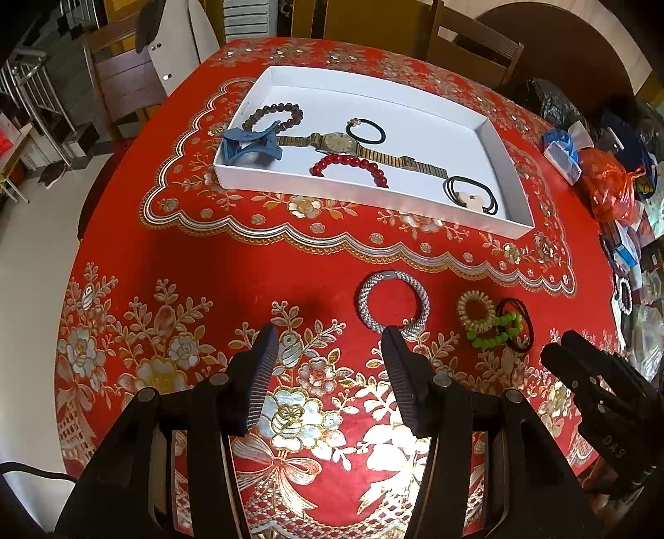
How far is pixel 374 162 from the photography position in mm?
248

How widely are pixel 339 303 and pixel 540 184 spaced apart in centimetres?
41.1

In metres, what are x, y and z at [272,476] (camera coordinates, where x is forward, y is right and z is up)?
(0.142, -0.042, -0.153)

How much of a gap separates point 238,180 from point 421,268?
178mm

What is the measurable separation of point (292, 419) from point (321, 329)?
0.235 feet

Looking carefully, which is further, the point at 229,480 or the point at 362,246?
the point at 362,246

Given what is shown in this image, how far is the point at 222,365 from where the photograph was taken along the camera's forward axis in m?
0.167

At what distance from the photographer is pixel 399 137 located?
0.270 metres

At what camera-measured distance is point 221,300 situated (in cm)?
18.4

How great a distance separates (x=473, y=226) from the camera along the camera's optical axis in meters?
0.237

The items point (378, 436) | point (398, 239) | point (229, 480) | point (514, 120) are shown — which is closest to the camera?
point (229, 480)

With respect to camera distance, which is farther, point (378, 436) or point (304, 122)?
point (304, 122)

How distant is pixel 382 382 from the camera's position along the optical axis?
0.178 metres

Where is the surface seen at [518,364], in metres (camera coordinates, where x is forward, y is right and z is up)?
(0.195, 0.192, -0.095)

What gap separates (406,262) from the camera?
0.216m

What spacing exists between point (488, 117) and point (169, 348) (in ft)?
1.938

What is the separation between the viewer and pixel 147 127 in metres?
0.243

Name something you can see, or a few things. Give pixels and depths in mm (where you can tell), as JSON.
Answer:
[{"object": "shallow white cardboard tray", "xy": [365, 195], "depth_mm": 213}, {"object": "gold-strap wristwatch", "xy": [340, 143], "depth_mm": 242}, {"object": "brown bead bracelet", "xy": [278, 114]}, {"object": "silver mesh bangle", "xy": [394, 302]}, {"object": "red bead bracelet", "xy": [352, 163]}]
